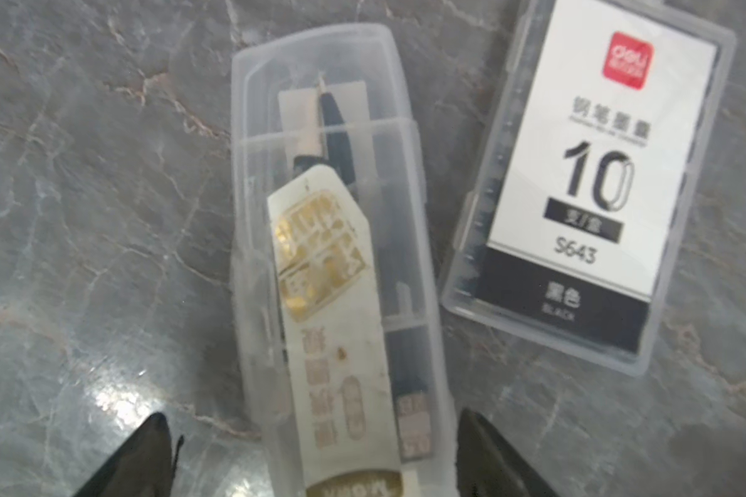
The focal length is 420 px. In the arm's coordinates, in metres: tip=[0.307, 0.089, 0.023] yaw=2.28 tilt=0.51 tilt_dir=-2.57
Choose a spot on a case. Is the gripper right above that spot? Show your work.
Case: pixel (569, 230)
Where the gripper would land: (313, 431)
Error right in the picture ~ 0.067 m
Error up in the picture ~ 0.043 m
Picture right, in the arm's axes = (cos(yaw), sin(yaw)) = (cos(2.28), sin(2.28)) = (-0.651, 0.759)
Picture up, in the arm's axes = (-sin(yaw), cos(yaw)) = (-0.759, -0.651)
Move = error right * picture right + error up * picture up = 0.067 * (-0.651, 0.759) + 0.043 * (-0.759, -0.651) = (-0.076, 0.023) m
Goal = tip + move = (0.307, 0.089) + (-0.076, 0.023) = (0.231, 0.112) m
Distance to move = sqrt((-0.076)**2 + 0.023**2) = 0.079 m
Lined up (within 0.02 m)? 0.079 >= 0.02, so no
